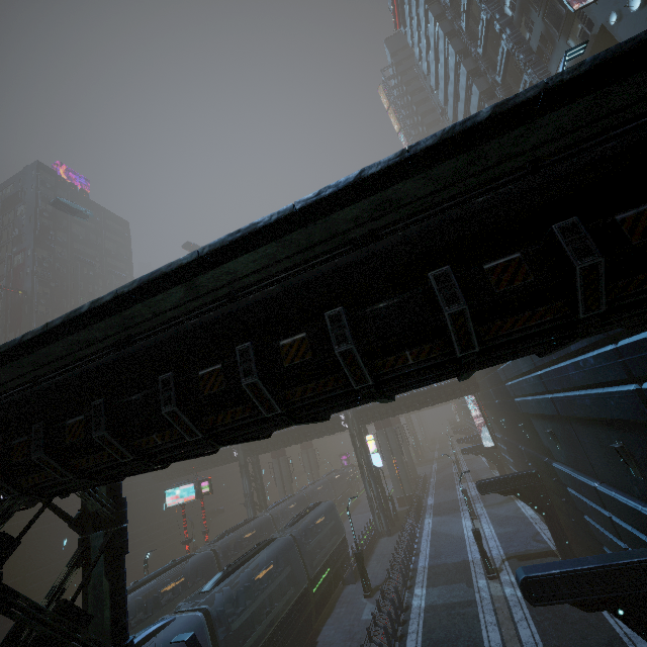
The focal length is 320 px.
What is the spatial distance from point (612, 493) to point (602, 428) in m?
2.47

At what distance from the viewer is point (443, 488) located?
42.3m

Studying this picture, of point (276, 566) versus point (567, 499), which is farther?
point (276, 566)

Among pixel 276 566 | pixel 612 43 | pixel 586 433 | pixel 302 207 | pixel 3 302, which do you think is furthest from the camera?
pixel 3 302

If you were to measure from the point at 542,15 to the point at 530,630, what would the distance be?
37662 mm

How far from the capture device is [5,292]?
4475 cm

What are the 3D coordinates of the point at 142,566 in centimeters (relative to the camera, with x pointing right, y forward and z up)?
(-1965, 3503, -2633)

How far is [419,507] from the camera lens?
34.4 m

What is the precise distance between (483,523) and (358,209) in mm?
32304

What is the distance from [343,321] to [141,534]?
44832 millimetres

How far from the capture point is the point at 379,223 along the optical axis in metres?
4.22

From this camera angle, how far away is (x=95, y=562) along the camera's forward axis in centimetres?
741

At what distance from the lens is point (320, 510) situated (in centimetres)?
2792

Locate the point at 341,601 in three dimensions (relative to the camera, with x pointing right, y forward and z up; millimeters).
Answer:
(1143, 20906, -17934)

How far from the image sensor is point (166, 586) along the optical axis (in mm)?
18469

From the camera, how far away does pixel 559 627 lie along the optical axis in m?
13.7

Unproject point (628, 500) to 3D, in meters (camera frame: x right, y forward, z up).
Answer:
(8.77, 9.30, -5.10)

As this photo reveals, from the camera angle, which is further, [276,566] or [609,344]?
[276,566]

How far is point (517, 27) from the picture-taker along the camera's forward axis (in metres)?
27.0

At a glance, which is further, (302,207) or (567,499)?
(567,499)

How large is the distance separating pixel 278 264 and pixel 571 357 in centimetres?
992

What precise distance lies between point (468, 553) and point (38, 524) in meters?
35.4

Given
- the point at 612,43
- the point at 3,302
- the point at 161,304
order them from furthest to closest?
the point at 3,302 → the point at 612,43 → the point at 161,304
